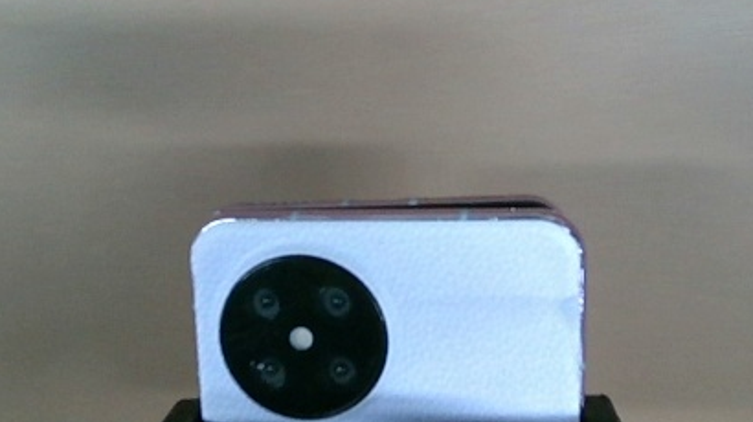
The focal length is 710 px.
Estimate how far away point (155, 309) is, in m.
0.250
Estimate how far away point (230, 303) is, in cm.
12.7
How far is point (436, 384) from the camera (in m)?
0.126
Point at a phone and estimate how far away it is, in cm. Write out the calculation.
Location: (390, 347)
Edges: (202, 397), (581, 397)
Apparent size = 581 − 202 = 379 px
Physical size ≈ 6.9 cm
Depth = focal length × physical size / apparent size = 710 × 6.9 / 379 = 12.9 cm
